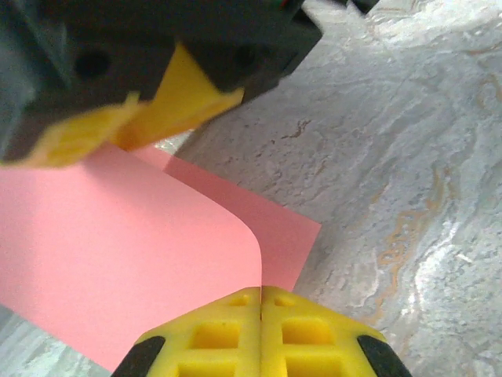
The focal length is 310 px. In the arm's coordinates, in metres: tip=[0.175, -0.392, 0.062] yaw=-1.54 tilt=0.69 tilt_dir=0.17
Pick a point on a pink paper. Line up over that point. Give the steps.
Pink paper: at (114, 249)
Spot straight below the gripper: (270, 291)
Offset right in the image ~ -0.064 m
Offset up in the image ~ 0.018 m
Image right, in the arm's axes = (cos(yaw), sin(yaw)) = (cos(-1.54), sin(-1.54)) = (0.031, -1.000)
Image up, in the arm's axes = (-sin(yaw), cos(yaw)) = (1.000, 0.031)
Move = offset right * image right + offset up * image up = -0.064 * (0.031, -1.000) + 0.018 * (1.000, 0.031) = (0.016, 0.065) m
Target = tip + move = (0.175, -0.392) + (0.016, 0.065) = (0.191, -0.327) m
Distance to move = sqrt(0.016**2 + 0.065**2) = 0.067 m
Lined up before moving (within 0.02 m)? 0.067 >= 0.02, so no
